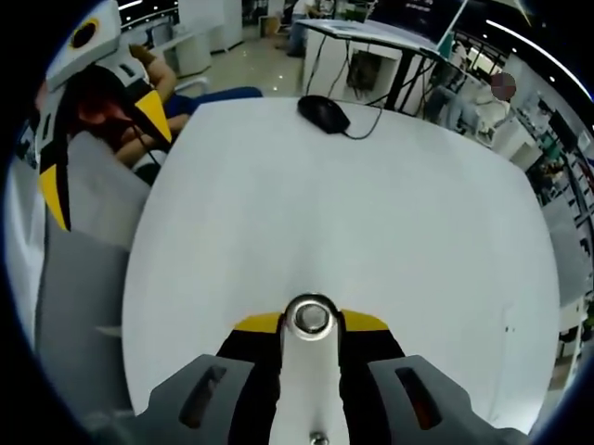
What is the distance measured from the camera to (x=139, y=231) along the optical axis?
0.20 meters

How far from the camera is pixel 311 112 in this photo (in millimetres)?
291

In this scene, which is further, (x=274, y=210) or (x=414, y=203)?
(x=414, y=203)

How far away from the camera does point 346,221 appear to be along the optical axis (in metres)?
0.23

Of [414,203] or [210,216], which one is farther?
[414,203]

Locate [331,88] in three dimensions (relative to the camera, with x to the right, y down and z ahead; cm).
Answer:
(24.0, -120.2, 141.0)

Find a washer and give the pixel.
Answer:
(312, 317)

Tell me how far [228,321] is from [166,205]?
0.18 meters

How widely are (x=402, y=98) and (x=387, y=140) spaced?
1.68m

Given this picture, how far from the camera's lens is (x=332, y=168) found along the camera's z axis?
264mm

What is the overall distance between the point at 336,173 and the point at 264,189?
0.10m

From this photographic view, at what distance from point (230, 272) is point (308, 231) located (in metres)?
0.10

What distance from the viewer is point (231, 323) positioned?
171 millimetres

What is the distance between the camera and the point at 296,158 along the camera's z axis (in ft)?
0.88

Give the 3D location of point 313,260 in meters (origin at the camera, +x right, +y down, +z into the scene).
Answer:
(0.009, 0.037, 0.205)

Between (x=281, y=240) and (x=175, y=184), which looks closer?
(x=281, y=240)

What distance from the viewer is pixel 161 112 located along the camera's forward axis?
10.0 centimetres

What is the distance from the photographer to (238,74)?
6.608 feet
